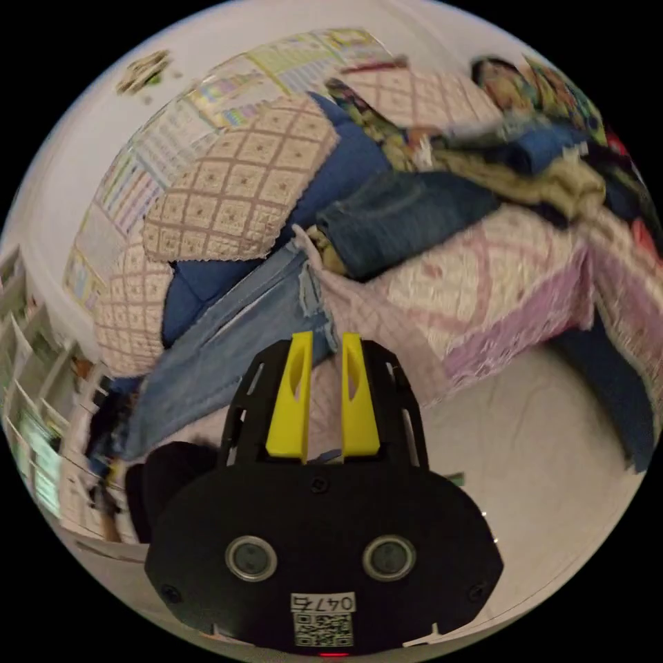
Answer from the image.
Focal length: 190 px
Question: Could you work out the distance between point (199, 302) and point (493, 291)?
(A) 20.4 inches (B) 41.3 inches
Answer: B

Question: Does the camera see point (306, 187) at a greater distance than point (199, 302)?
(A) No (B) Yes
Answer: A

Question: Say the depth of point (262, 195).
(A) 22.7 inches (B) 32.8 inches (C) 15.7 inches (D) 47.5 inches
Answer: A

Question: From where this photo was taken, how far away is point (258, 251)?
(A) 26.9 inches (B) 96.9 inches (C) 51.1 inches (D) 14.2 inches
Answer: A

